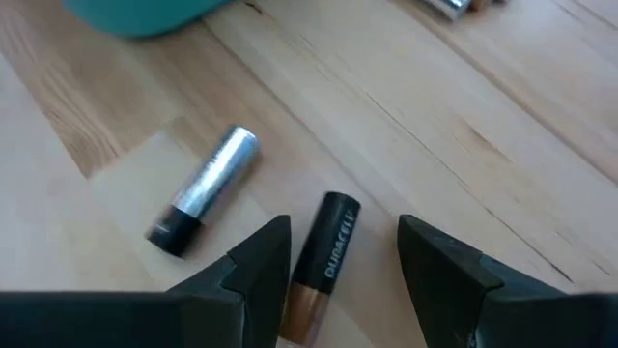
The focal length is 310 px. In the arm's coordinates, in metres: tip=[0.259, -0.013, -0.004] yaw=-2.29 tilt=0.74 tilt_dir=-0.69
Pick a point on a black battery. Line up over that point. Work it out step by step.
Black battery: at (323, 256)
Spot straight below the gripper: (343, 228)
Gap right in the picture ≈ -0.007 m
Gap up in the picture ≈ -0.010 m
Picture right, in the arm's axes = (cos(yaw), sin(yaw)) = (cos(-2.29), sin(-2.29)) = (-0.659, -0.752)
Picture up, in the arm's axes = (-sin(yaw), cos(yaw)) = (0.752, -0.659)
Move = gap right · picture right + gap up · picture up = -0.007 · (-0.659, -0.752) + (-0.010) · (0.752, -0.659) = (-0.003, 0.012) m
Target = tip + move = (0.259, -0.013) + (-0.003, 0.012) = (0.256, -0.001) m
Length of the move = √((-0.003)² + 0.012²) = 0.012 m
Lined up before the move (within 0.02 m)? 0.012 < 0.02, so yes
